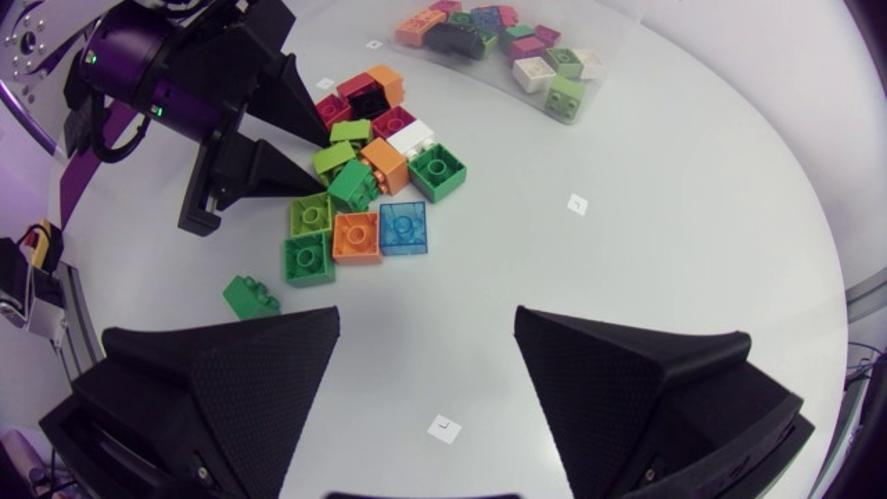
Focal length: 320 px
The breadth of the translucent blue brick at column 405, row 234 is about 3.0 centimetres.
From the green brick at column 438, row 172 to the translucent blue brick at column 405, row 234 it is 5.9 centimetres.
